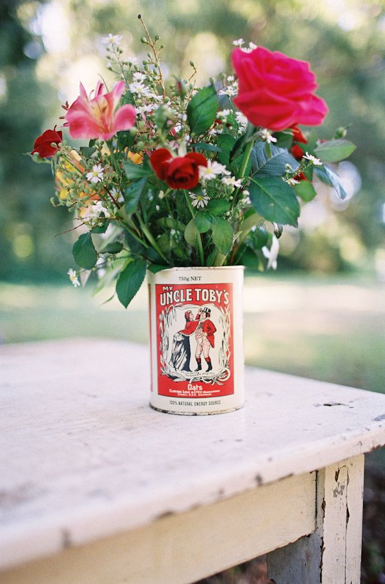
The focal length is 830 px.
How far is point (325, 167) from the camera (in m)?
1.014
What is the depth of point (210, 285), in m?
0.981
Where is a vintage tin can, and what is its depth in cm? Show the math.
Position in the image: (197, 339)
Opposite edges: (196, 267), (197, 414)
Span in pixels = sqrt((197 - 196)^2 + (414 - 267)^2) = 147 px
Real span: about 17.5 cm
Distance from the camera = focal length * real span / span in pixels = 830 * 17.5 / 147 = 98.8 cm
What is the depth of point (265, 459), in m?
0.835
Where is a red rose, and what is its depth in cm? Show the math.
Position in the image: (276, 89)
Opposite edges: (231, 57), (321, 121)
Span in pixels = sqrt((321 - 231)^2 + (121 - 57)^2) = 110 px
Real span: about 11.5 cm
Distance from the camera = focal length * real span / span in pixels = 830 * 11.5 / 110 = 86.8 cm
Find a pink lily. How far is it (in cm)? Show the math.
Position in the image: (99, 114)
Opposite edges: (64, 124), (131, 105)
Span in pixels = sqrt((131 - 64)^2 + (124 - 105)^2) = 70 px
Real span: about 7.8 cm
Distance from the camera = focal length * real span / span in pixels = 830 * 7.8 / 70 = 92.5 cm
